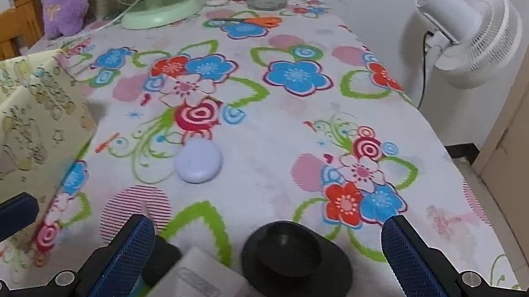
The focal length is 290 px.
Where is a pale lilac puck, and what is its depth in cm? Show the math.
Pixel: (199, 162)
Endpoints: (174, 160), (223, 160)
Apparent size = 223 - 174 = 49 px
Real size ≈ 4.1 cm
Distance = focal length · real size / apparent size = 290 · 4.1 / 49 = 24.3 cm
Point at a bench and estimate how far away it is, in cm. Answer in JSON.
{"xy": [316, 121], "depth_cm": 27.2}
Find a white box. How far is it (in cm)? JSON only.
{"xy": [199, 289], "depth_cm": 13.4}
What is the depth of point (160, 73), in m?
0.343
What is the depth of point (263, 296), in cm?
15.3
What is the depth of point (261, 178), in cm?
22.2
